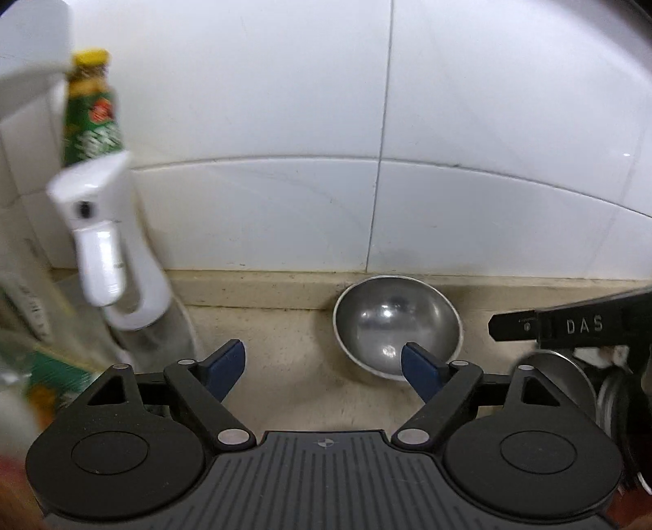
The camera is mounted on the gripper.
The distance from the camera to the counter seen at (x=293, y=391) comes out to 258 millimetres.
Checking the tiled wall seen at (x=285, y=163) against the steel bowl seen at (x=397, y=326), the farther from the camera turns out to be the steel bowl.
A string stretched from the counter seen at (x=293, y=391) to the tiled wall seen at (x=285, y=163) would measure 199 millimetres.
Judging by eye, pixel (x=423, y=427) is 62 millimetres from the camera.
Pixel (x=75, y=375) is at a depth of 134 millimetres.
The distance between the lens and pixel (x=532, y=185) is 253 millimetres.
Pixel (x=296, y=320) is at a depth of 325 millimetres.
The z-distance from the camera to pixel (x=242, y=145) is 230 millimetres.
